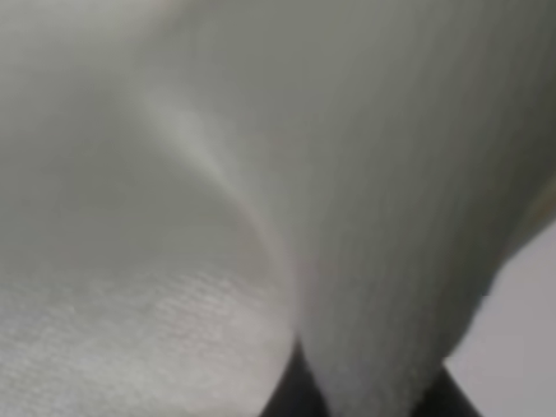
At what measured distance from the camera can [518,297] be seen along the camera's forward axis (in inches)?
7.64

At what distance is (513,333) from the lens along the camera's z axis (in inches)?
7.82

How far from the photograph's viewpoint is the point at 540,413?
209 mm

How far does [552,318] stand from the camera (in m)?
0.20

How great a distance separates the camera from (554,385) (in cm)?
20.5

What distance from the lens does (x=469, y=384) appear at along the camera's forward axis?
0.20m

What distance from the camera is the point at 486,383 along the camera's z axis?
0.671ft

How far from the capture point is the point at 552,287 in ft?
0.63

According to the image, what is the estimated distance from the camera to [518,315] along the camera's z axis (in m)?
0.20
